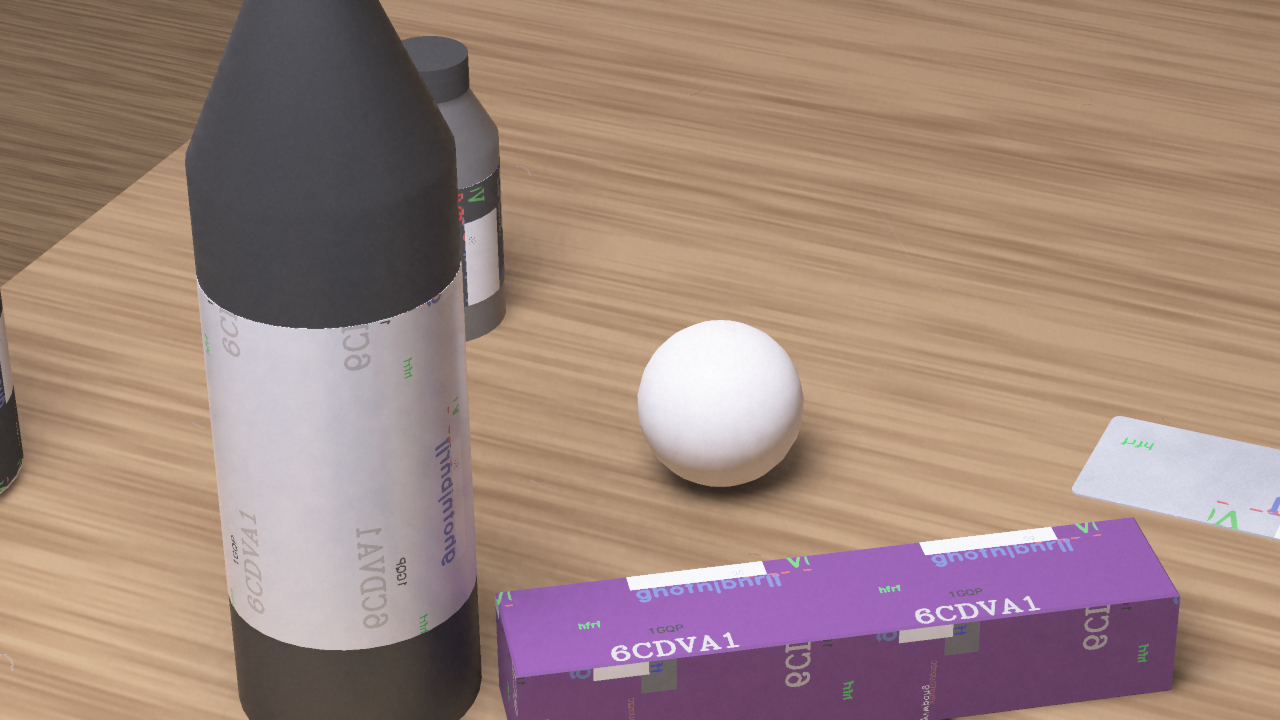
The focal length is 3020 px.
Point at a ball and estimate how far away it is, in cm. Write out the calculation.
Pixel: (720, 403)
Edge pixels: (721, 320), (721, 486)
Size in the image = 486 - 320 = 166 px
Physical size ≈ 5.6 cm
Distance = focal length * physical size / size in the image = 3020 * 5.6 / 166 = 101.9 cm
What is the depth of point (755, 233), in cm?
119.4
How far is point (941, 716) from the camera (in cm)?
92.4
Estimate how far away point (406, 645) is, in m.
0.90
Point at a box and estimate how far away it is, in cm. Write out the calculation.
Pixel: (852, 633)
Edge pixels: (499, 682), (1179, 601)
Size in the image = sqrt((1179 - 499)^2 + (682 - 601)^2) = 685 px
Physical size ≈ 20.8 cm
Distance = focal length * physical size / size in the image = 3020 * 20.8 / 685 = 91.7 cm
